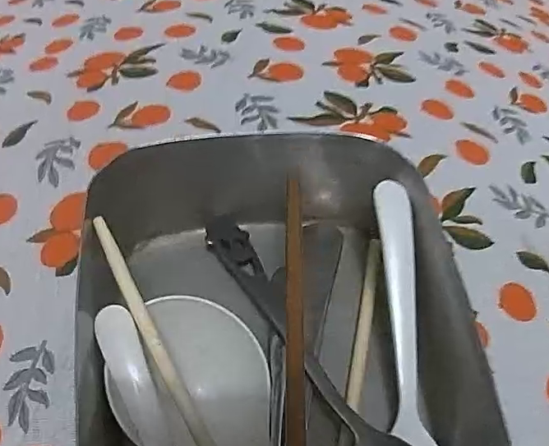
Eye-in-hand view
Checking: how far is the spot at pixel (412, 264) from my camera right now? Reply in plain English. The depth of the spot at pixel (412, 264) is 18.5 centimeters.
If you measured from the camera, would the spot at pixel (183, 182) or the spot at pixel (528, 194) be closer? Reply in plain English. In the depth comparison of the spot at pixel (183, 182) and the spot at pixel (528, 194), the closer one is the spot at pixel (183, 182).
i need the depth for the spot at pixel (417, 292)
Reply in plain English. The spot at pixel (417, 292) appears at a camera distance of 18.7 centimeters.
For this image, determine the depth of the spot at pixel (369, 331). Reply in plain English. The z-distance from the camera to the spot at pixel (369, 331) is 19.7 centimeters.
